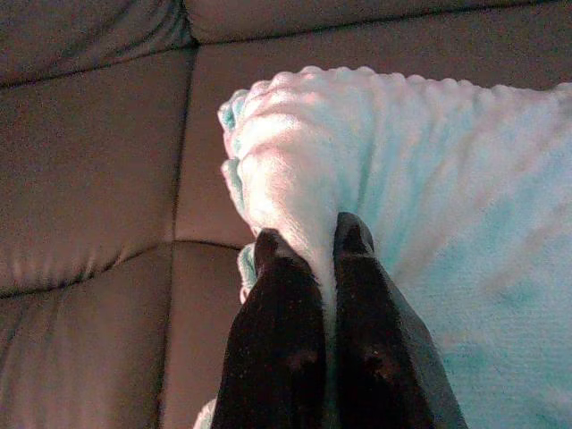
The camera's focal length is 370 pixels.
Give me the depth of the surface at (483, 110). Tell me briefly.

Somewhere near 14.0 cm.

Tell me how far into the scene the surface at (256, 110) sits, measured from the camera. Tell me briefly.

I'd say 13.3 cm.

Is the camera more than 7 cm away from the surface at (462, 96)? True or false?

true

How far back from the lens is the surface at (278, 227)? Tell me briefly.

Roughly 8.0 cm.

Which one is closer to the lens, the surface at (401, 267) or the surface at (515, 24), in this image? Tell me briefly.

That would be the surface at (401, 267).

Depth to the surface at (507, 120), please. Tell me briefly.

Roughly 13.7 cm.

